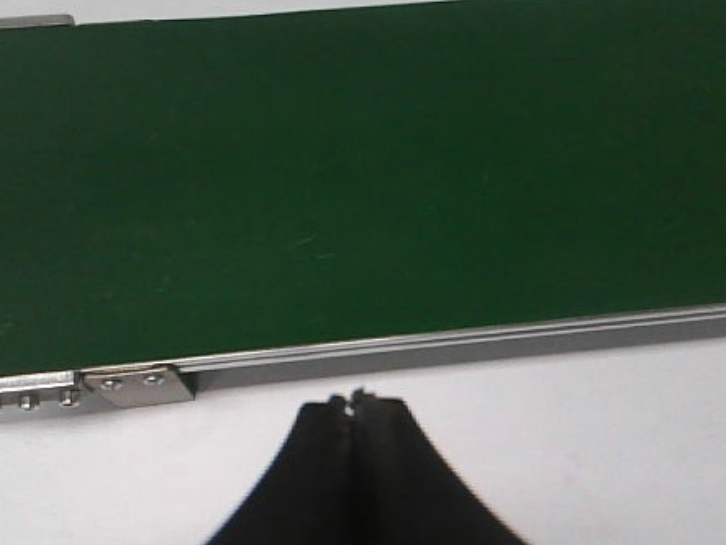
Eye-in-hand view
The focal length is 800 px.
**What distance separates the point at [266, 244] from the point at [413, 189]? Give it in millimeters.**
approx. 64 mm

**What distance separates the point at [233, 48] from the point at [118, 387]? Give it in millimeters.**
approx. 149 mm

**What distance separates the point at [389, 442] from the point at [363, 503]? Give it in millimeters.**
approx. 8 mm

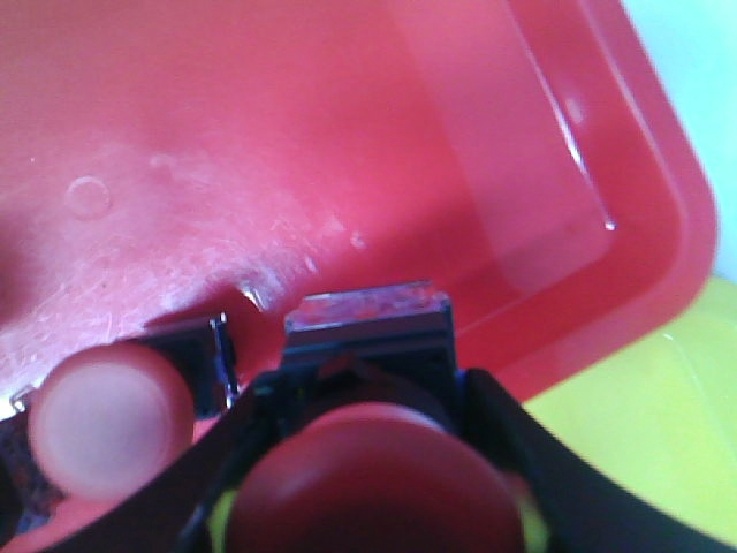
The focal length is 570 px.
**What distance separates the point at [707, 163] from the point at [97, 328]? Give it in millimeters.**
approx. 244 mm

**What distance separates the point at [546, 19] from the point at [114, 533]? Give it in millimeters.**
approx. 203 mm

**What distance separates the point at [516, 17] from the point at [393, 138]? Give it in millimeters.**
approx. 65 mm

